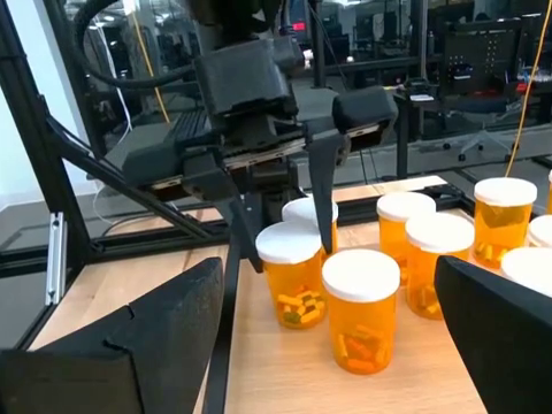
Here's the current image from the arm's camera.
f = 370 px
The Euclidean distance from pixel <236, 78> to the bottle at <291, 276> measures 0.132 metres.
The distance between the camera and the bottle at <291, 276> comes out to 0.256 metres.
Relative to the camera, pixel <546, 374> sits at a depth of 0.062 metres.
Comparing how far pixel <182, 304> and pixel <8, 171> are from the camera, the farther is pixel <8, 171>.
The camera depth at pixel <99, 200> is 2.695 metres.
Looking through the camera, pixel <236, 78> is about 0.227 metres away.
The estimated depth of pixel <59, 97> from the camera is 3.455 metres.
From the viewpoint of this photo, pixel <150, 130> is 1.536 metres away.
